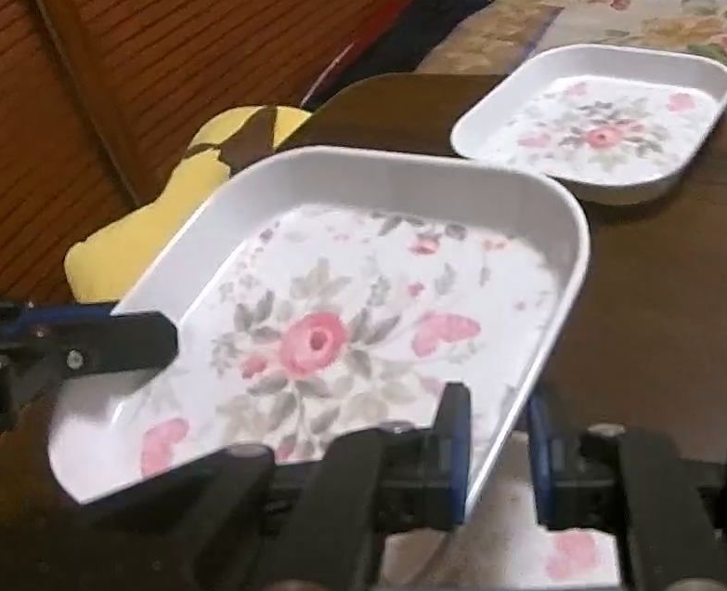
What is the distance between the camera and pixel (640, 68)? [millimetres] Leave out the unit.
407
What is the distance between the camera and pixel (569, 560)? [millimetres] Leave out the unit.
214
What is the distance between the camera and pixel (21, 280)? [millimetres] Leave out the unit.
841
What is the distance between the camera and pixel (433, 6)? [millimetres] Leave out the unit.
1179
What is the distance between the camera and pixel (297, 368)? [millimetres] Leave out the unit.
187
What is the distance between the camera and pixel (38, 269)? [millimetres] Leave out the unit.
858
